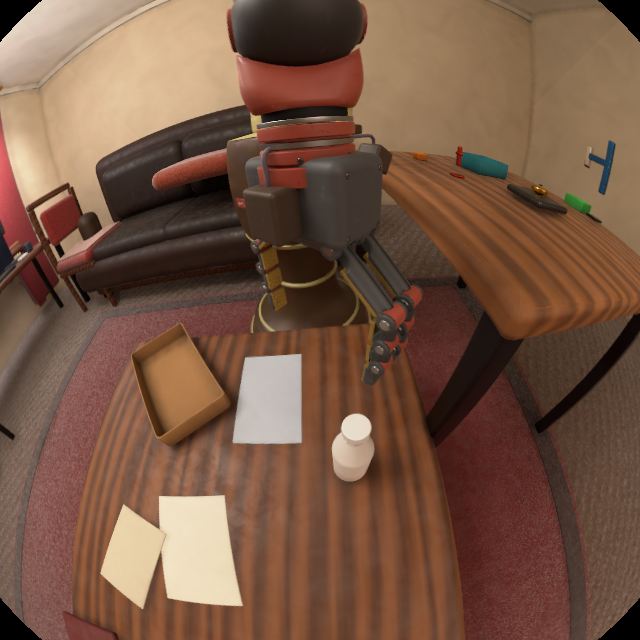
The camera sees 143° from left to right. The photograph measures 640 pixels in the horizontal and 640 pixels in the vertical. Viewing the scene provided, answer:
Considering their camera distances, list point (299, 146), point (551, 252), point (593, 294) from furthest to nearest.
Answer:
1. point (551, 252)
2. point (593, 294)
3. point (299, 146)

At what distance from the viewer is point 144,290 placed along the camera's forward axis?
168.8cm

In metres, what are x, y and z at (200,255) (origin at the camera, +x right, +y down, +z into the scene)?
(-0.687, -0.371, 1.328)

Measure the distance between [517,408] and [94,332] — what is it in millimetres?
2537

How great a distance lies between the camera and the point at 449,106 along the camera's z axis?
172.5 cm

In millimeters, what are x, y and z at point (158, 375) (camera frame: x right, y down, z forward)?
(-425, 146, 569)

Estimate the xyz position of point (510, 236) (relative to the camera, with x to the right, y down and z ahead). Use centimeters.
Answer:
(26.6, -11.7, 27.5)

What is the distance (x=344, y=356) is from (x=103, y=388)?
134.0 cm

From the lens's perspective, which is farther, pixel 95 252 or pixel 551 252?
pixel 95 252

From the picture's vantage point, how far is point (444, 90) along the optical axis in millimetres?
1605

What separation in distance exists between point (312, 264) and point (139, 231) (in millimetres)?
1286

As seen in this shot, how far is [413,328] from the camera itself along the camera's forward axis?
119.3 cm

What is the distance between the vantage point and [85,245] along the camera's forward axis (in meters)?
1.300

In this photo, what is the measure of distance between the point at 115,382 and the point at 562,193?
4.123m

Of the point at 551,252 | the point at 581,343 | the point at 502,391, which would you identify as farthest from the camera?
the point at 581,343

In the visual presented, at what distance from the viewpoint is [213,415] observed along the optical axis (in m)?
0.480

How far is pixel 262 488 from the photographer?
1.251 feet

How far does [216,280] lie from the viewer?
1664 mm

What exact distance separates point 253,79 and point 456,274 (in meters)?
1.741

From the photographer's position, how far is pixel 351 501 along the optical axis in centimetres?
35.8

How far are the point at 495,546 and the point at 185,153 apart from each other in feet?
8.567

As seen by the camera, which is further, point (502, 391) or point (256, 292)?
point (256, 292)
